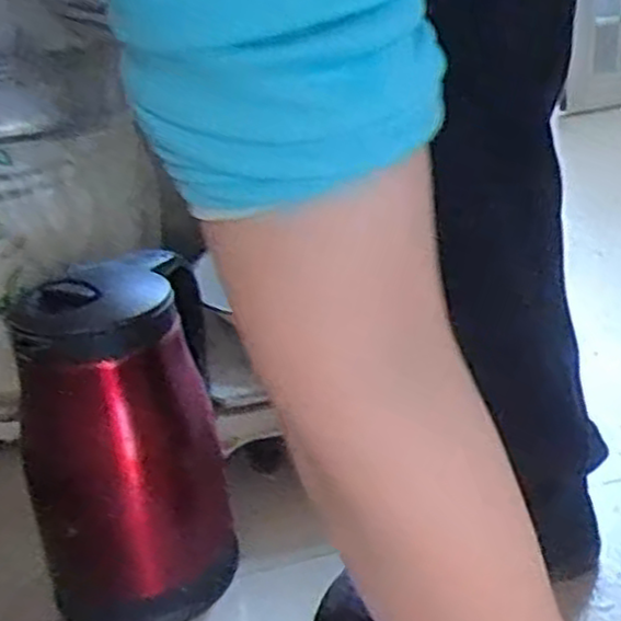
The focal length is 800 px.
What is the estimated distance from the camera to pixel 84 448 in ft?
1.936

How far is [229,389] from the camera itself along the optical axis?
2.397 feet

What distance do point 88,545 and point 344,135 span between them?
48.9cm

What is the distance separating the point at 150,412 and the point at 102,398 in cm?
3.9

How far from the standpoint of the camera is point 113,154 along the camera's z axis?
0.819 metres

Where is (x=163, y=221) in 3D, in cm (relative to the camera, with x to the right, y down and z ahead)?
(-17.1, -10.5, 95.5)

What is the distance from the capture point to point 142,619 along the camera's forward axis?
2.074ft

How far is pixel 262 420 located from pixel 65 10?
0.387m

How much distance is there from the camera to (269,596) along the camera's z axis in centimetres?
65.6

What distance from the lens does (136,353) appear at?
0.573 m

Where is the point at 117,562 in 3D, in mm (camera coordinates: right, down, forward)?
(-144, 189, 625)

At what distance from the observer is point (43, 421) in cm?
56.7

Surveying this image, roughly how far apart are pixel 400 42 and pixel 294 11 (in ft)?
0.111

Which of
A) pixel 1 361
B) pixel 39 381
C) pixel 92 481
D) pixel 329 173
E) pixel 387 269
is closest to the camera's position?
pixel 329 173

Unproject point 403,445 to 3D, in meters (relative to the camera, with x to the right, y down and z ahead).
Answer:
(0.033, 0.047, 0.280)

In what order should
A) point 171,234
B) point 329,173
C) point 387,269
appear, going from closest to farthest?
point 329,173 < point 387,269 < point 171,234

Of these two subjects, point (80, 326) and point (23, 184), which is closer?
point (80, 326)

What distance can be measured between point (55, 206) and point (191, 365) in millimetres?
238

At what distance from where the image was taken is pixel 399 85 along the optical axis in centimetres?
22.4

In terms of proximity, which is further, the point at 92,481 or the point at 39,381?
the point at 92,481

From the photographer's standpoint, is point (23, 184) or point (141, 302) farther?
point (23, 184)

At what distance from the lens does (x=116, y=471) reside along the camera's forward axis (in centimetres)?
60.6

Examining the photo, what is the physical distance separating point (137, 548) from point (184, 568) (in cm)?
4.7
